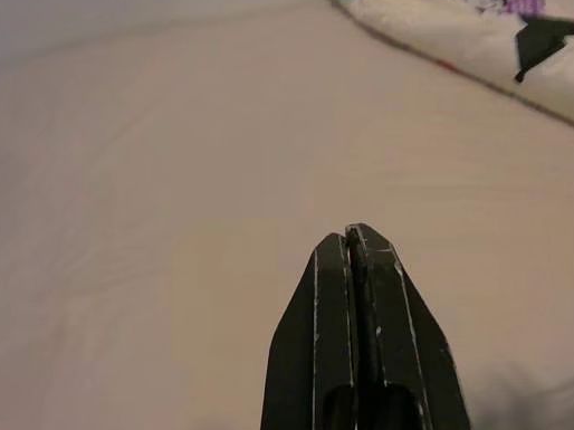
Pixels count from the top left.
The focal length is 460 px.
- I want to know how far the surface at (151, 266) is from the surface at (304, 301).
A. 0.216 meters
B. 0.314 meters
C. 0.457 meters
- C.
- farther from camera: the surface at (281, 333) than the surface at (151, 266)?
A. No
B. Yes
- A.
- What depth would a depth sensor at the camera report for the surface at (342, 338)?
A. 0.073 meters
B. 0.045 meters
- A.
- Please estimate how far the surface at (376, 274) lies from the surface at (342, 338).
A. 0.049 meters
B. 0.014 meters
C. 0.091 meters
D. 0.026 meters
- B.
